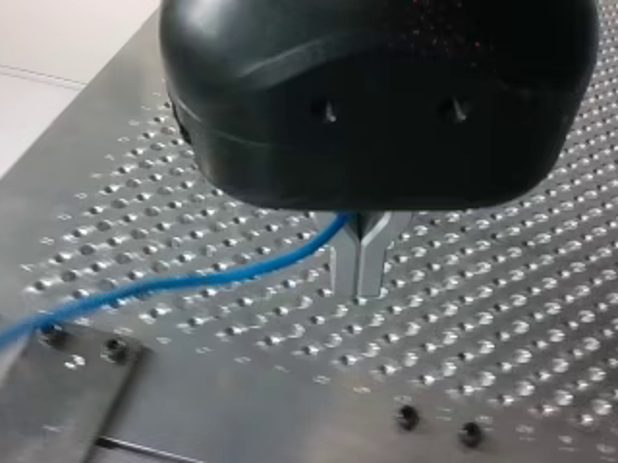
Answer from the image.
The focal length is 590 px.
What depth would a depth sensor at the camera report for the point at (352, 344)? I need it in mm. Answer: 301 mm
How far from the point at (232, 303) is the point at (33, 315)? I need it in mm. Answer: 97 mm
The point at (458, 236) vs the point at (122, 49): is the first one farther from the camera? True or false? Answer: False
How far does the point at (232, 303) lie from the point of view of this shot? I need it in mm. Answer: 309 mm
The point at (441, 305) — depth? I need it in mm. Answer: 329 mm
Can you tell how far the point at (309, 276) is from the camera? I need it in mm. Answer: 334 mm
